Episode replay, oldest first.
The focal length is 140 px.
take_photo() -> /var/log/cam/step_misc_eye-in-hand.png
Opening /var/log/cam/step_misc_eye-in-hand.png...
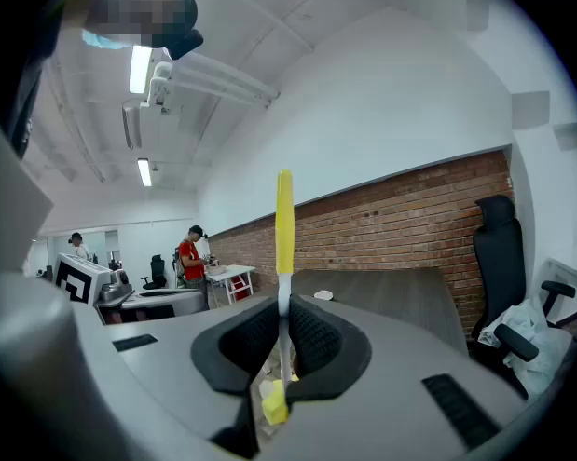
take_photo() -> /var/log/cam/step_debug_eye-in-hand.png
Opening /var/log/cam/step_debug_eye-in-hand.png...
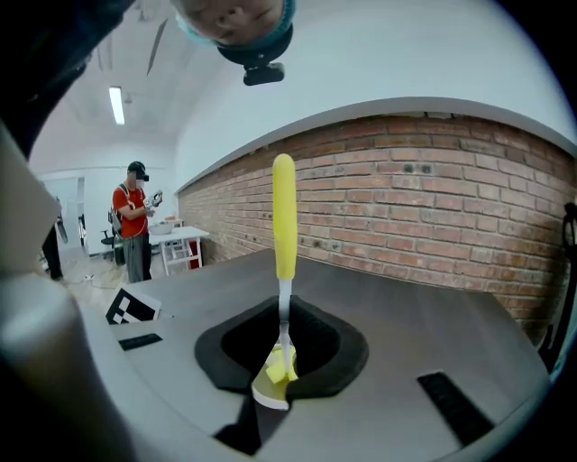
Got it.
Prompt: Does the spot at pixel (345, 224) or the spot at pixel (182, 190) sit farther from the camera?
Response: The spot at pixel (182, 190).

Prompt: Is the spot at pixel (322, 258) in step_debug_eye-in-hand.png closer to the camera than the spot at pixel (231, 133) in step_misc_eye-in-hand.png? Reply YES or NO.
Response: YES.

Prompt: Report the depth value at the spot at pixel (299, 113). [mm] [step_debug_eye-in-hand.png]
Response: Roughly 499 mm.

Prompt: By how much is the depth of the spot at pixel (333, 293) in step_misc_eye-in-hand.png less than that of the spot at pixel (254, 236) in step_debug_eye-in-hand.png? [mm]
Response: 185 mm.

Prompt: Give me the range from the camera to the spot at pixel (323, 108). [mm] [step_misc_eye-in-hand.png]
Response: Roughly 952 mm.

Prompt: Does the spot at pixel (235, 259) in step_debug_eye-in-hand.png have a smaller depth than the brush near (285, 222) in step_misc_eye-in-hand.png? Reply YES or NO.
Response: NO.

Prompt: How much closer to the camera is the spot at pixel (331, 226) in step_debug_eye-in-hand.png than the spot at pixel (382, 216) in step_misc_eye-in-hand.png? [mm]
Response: 307 mm.

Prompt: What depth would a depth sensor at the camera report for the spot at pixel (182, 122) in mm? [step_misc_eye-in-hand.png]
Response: Roughly 1575 mm.

